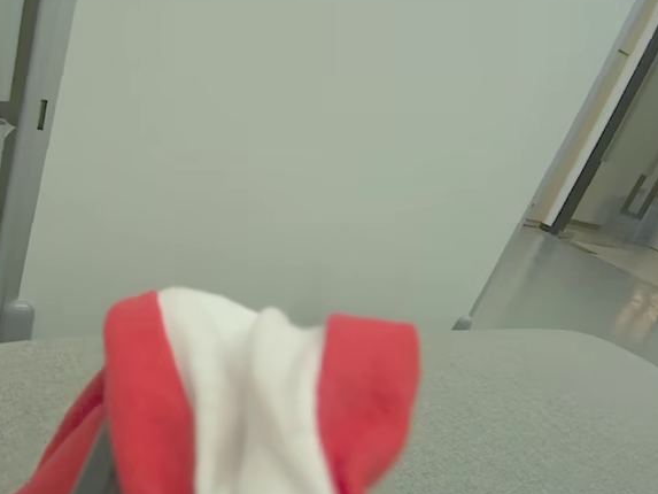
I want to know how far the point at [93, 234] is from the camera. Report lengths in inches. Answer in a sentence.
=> The z-distance from the camera to the point at [93, 234] is 27 in.
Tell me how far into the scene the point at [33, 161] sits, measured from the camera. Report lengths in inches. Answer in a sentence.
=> In camera coordinates, the point at [33, 161] has a depth of 24 in.
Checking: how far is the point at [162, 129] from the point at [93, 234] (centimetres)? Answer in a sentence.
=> The point at [93, 234] lies at a distance from the point at [162, 129] of about 16 cm.
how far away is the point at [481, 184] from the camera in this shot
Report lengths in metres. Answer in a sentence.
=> The estimated depth of the point at [481, 184] from the camera is 1.08 m.
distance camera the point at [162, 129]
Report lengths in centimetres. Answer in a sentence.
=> Along the camera's viewing axis, the point at [162, 129] is 70 cm out.
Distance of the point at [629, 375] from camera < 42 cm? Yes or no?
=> no
